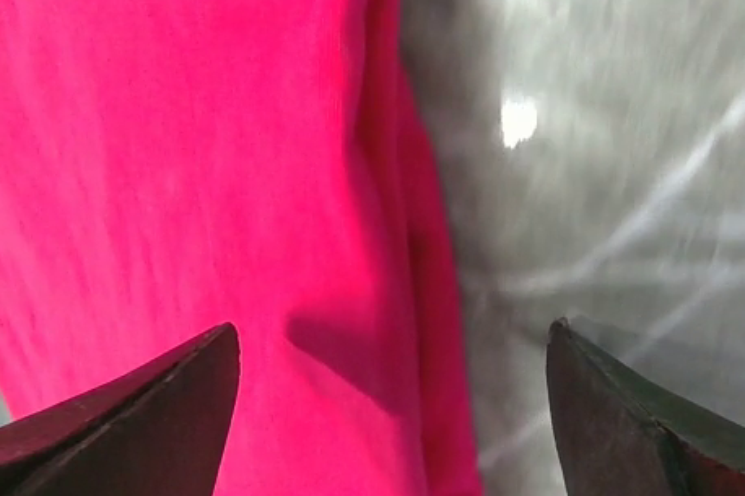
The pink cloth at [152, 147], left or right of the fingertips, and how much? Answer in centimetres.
left 6.3 cm

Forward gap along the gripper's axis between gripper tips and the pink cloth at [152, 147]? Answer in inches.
around 1.9 in

